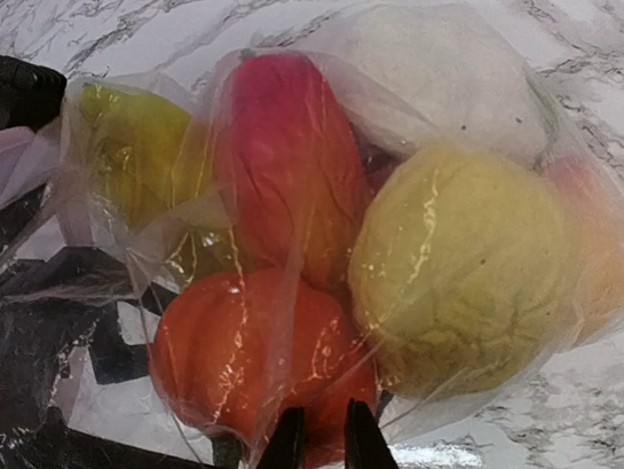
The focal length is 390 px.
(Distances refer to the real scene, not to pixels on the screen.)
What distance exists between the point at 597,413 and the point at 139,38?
0.477 metres

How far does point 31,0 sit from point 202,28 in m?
0.417

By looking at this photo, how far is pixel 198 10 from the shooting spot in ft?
1.012

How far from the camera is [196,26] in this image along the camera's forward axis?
0.305 m

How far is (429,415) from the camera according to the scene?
20.7 centimetres

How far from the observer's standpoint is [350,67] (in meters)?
0.251

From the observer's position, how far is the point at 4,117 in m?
0.072

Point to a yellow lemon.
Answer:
(461, 260)

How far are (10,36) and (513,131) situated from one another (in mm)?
676

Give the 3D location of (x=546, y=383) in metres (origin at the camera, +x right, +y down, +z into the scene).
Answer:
(0.138, 0.089, 0.193)

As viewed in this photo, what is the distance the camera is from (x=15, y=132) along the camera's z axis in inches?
2.98

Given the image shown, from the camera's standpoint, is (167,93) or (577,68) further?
(167,93)

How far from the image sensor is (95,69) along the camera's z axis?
0.339 metres

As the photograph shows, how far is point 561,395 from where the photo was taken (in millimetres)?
189

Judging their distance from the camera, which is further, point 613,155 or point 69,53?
point 69,53

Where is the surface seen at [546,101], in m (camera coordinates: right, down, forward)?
(0.152, -0.085, 0.214)

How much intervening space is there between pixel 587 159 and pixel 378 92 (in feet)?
0.470

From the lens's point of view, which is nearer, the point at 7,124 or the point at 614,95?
the point at 7,124
